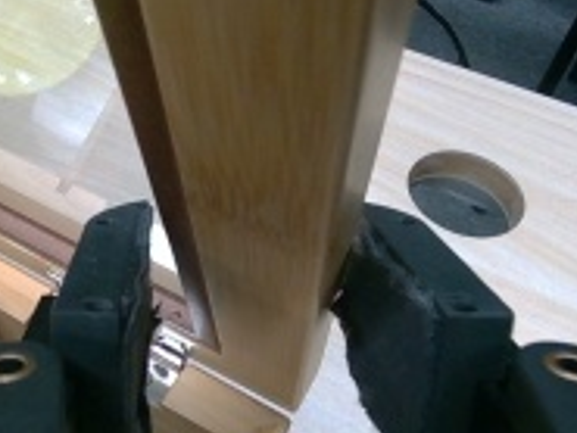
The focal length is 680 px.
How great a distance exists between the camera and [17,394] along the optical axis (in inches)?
2.42

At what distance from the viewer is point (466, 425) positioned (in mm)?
78

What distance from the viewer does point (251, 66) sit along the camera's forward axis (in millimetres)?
62

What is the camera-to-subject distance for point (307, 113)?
0.06 meters

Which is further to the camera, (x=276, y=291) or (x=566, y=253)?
(x=566, y=253)

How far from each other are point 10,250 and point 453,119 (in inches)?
9.26

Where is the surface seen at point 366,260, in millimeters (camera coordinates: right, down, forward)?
(10, 6, 92)

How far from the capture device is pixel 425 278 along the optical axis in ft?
0.27

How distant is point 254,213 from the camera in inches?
3.18

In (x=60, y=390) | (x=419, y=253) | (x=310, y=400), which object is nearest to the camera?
(x=60, y=390)

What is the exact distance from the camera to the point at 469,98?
13.85 inches

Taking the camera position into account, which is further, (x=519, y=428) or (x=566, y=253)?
(x=566, y=253)

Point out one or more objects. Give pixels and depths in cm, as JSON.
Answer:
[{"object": "small metal hinge", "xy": [173, 353], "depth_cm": 15.9}]

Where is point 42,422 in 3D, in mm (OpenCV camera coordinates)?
(-22, 19, 58)

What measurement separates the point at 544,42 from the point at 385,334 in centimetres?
153.4

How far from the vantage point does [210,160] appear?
75 mm

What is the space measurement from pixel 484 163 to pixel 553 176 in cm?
3.0

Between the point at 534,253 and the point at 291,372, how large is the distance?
198mm
